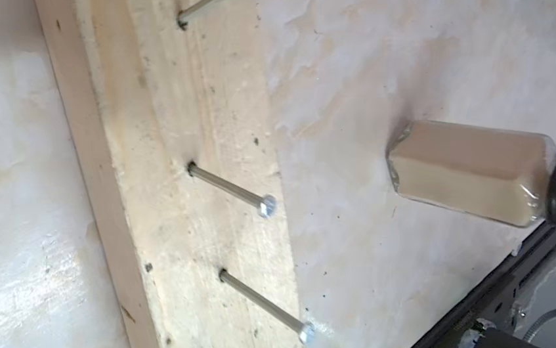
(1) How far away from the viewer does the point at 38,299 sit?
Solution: It's roughly 175 mm from the lens.
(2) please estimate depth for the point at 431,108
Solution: It's about 385 mm away.
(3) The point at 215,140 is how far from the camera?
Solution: I'd say 181 mm.
